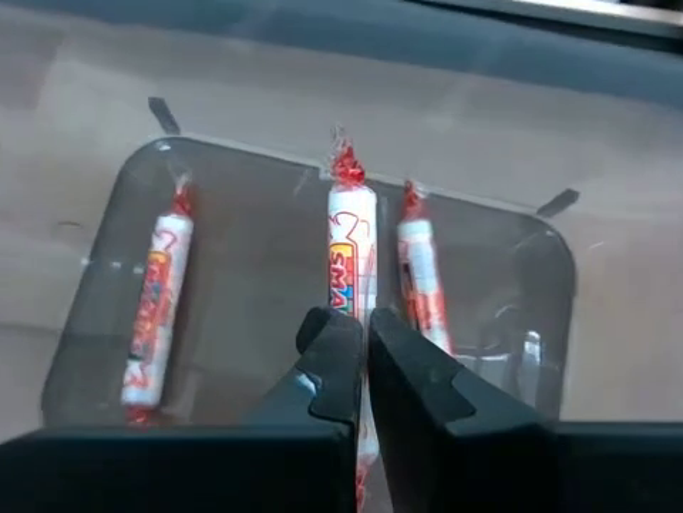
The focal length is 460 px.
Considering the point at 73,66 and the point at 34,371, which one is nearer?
the point at 34,371

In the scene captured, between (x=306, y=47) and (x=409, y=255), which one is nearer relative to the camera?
(x=409, y=255)

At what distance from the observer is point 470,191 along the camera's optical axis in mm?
176

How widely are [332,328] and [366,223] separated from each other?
1.08 inches

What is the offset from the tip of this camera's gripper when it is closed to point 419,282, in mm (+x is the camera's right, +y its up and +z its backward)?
(18, 9, -45)

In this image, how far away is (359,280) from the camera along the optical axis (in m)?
0.103

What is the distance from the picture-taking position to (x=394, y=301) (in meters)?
0.164

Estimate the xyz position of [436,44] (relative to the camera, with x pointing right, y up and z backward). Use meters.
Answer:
(0.038, 0.085, -0.186)

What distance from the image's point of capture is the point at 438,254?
0.171m

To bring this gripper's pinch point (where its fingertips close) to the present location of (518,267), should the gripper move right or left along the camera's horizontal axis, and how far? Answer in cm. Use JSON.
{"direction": "right", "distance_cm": 5.7}

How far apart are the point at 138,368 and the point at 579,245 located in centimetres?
16.1

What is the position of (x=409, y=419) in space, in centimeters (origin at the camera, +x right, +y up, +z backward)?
(1.1, -2.6, -7.3)

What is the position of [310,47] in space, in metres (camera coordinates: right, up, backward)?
(-0.013, 0.085, -0.188)

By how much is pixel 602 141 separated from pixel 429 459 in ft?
0.546

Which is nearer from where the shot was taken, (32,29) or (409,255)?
(409,255)

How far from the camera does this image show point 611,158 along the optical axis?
0.599 ft

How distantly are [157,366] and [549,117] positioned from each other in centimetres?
17.3

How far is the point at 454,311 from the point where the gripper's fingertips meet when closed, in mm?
67

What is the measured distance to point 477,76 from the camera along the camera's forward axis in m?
0.188

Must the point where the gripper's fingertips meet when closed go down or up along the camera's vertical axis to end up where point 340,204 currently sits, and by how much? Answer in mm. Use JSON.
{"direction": "up", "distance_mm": 30}

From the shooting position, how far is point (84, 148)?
17.8cm

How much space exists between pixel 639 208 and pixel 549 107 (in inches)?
2.04

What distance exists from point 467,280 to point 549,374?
0.141ft

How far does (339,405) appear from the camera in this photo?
6.3 centimetres

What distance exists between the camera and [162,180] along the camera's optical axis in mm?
174
